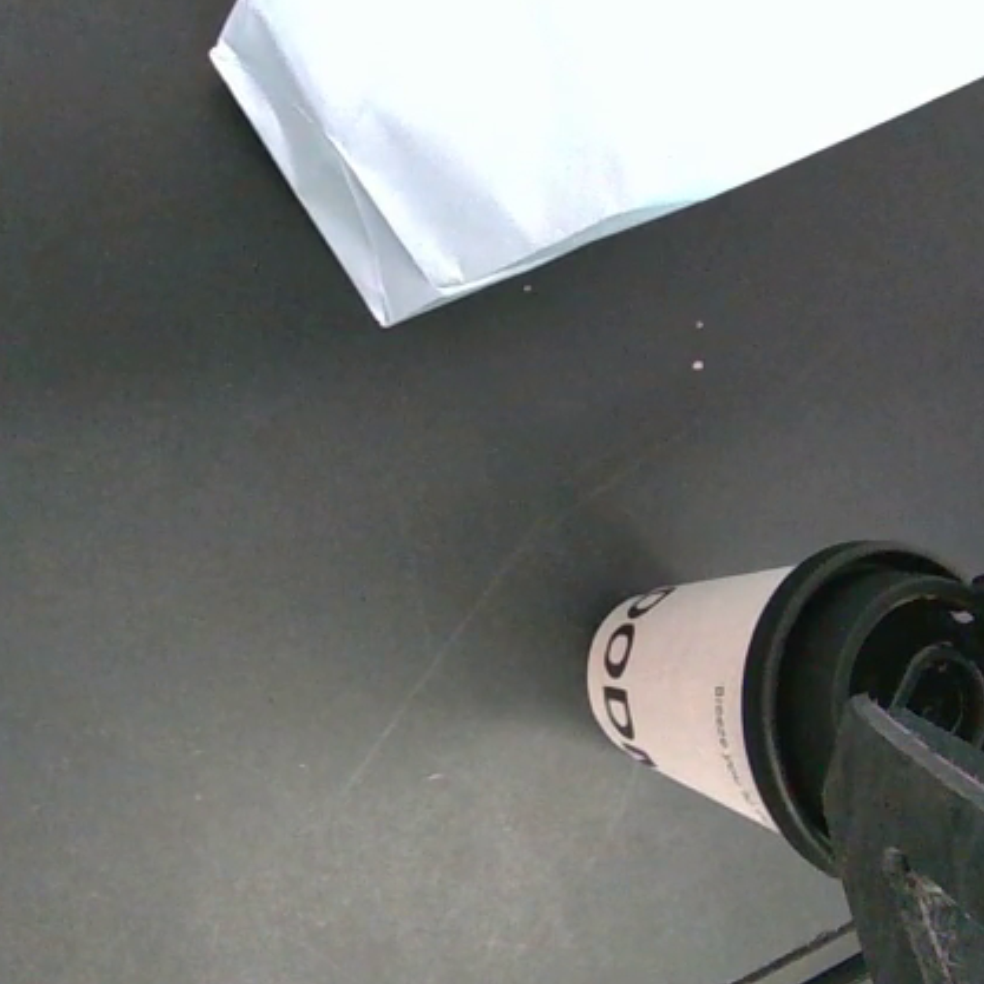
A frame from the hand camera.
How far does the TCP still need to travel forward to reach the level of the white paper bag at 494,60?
15.5 centimetres.
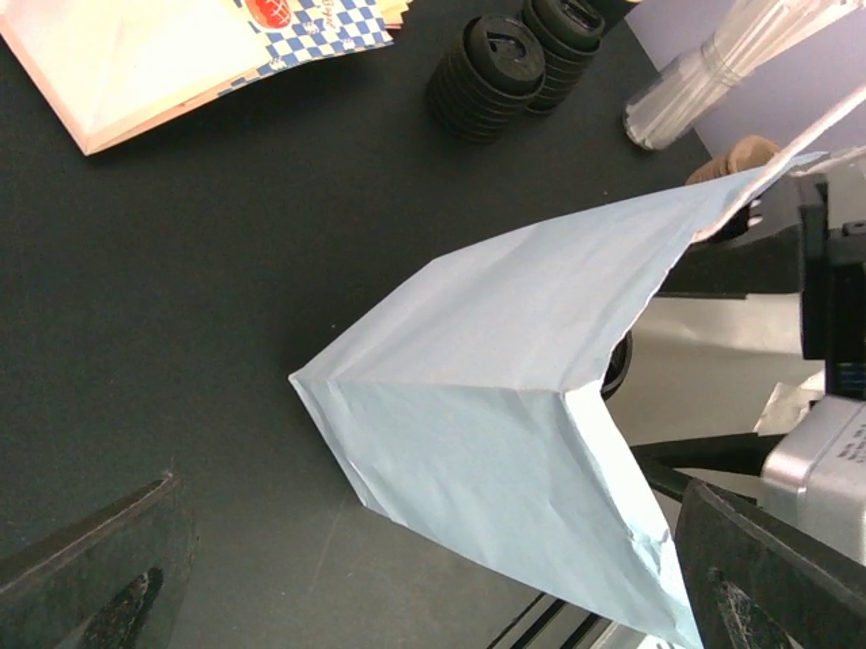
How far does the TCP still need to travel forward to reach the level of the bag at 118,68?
33.7 centimetres.
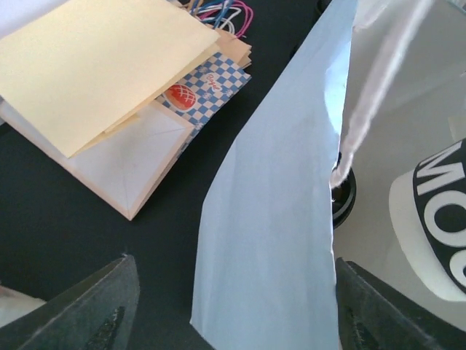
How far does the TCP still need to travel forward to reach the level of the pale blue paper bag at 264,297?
2.0 centimetres.
